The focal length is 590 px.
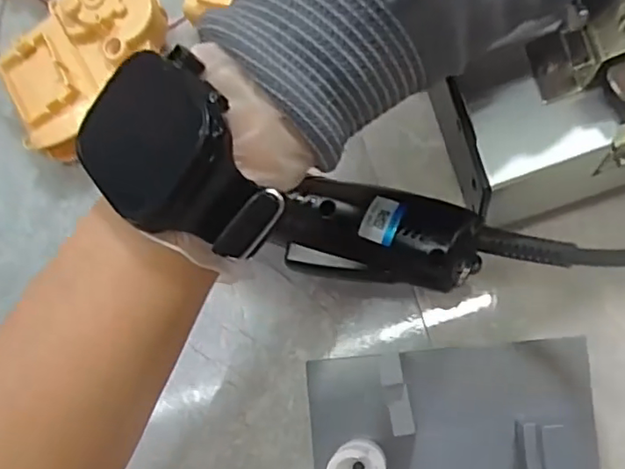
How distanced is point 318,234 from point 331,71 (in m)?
0.11

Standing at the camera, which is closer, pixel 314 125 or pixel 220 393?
pixel 314 125

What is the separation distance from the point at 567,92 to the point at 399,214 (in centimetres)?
7.6

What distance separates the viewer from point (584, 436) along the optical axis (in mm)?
265

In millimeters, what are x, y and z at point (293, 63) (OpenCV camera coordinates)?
(-5, -46, 178)

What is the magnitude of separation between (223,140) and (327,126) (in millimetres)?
33

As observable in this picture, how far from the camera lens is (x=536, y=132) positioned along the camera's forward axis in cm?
23.3

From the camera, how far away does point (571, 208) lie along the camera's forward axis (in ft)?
0.99

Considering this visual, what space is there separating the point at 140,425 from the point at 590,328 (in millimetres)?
213

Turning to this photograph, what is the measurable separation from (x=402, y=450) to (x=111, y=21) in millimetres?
271

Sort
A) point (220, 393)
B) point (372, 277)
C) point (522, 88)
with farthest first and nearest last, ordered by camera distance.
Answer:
point (220, 393) → point (372, 277) → point (522, 88)

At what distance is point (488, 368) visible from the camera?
284 millimetres

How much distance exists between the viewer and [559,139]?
23.1 cm

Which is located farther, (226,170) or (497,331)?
(497,331)

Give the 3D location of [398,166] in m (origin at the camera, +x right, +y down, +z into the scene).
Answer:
(0.046, -0.034, 0.327)

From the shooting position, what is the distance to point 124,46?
0.34m

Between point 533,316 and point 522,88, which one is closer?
point 522,88

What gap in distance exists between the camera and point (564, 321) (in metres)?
0.28

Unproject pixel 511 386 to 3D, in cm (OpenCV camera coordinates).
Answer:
(9.8, 7.5, 28.0)

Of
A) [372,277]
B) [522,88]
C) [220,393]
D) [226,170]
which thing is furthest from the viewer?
[220,393]

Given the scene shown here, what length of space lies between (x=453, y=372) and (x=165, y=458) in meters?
0.17

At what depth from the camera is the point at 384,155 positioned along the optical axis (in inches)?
12.99

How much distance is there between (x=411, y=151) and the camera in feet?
1.06
